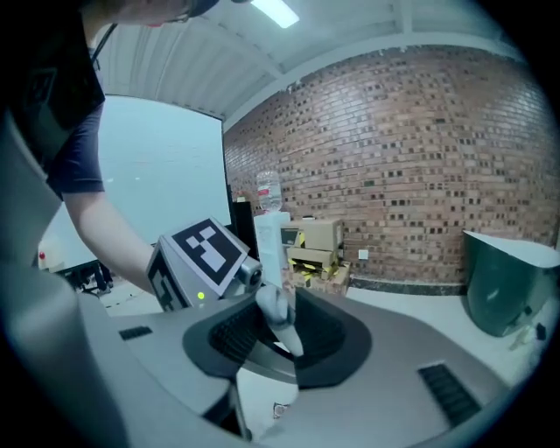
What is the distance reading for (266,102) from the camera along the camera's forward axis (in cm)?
142.5

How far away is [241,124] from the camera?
177.8 cm

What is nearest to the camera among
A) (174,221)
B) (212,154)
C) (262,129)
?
(174,221)

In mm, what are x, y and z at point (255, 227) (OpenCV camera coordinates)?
(-258, 77, 1408)

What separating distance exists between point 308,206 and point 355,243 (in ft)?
1.991

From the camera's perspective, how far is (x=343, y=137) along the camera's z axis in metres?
1.017

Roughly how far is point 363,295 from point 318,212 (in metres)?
0.942

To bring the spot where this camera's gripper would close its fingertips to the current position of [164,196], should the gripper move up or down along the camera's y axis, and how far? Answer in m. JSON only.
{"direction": "up", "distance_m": 0.188}

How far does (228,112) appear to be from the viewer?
1.947 meters

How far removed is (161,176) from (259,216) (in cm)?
91.3

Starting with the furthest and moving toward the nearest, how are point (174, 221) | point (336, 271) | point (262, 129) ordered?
1. point (262, 129)
2. point (336, 271)
3. point (174, 221)

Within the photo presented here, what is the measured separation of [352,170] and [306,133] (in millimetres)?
616

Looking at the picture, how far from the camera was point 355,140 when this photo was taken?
0.960 m

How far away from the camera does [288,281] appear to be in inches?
46.75

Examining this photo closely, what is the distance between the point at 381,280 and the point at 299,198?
1188mm

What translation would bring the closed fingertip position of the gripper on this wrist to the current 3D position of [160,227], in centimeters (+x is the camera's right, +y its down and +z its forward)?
(-63.3, -2.0, 45.7)

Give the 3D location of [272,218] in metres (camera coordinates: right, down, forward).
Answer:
(-0.068, -0.024, 1.230)

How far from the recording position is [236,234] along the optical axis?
1.012 meters

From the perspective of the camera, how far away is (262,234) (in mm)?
1356

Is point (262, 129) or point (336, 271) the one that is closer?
point (336, 271)

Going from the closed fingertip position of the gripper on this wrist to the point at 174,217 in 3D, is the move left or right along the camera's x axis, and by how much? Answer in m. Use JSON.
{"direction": "left", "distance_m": 0.590}

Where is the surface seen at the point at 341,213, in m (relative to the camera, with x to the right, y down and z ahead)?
(0.585, -0.065, 1.174)

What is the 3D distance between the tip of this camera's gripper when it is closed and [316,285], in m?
1.066

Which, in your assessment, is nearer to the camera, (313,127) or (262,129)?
(313,127)

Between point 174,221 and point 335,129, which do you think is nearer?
point 174,221

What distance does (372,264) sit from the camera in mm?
1057

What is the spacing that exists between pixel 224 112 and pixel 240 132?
2.503 feet
